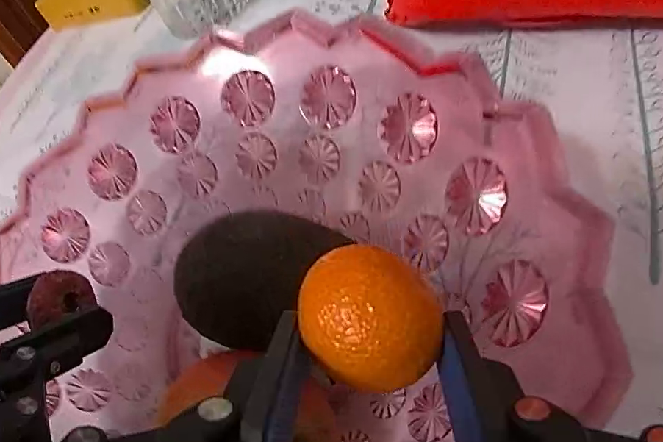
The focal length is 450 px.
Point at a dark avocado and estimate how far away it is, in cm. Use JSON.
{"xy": [245, 282], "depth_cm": 15.3}
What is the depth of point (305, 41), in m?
0.199
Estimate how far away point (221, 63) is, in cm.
21.1
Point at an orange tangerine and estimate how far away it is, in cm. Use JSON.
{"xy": [370, 318], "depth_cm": 10.5}
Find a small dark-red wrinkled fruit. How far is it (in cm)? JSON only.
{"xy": [58, 300], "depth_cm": 14.4}
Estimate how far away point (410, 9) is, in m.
0.256
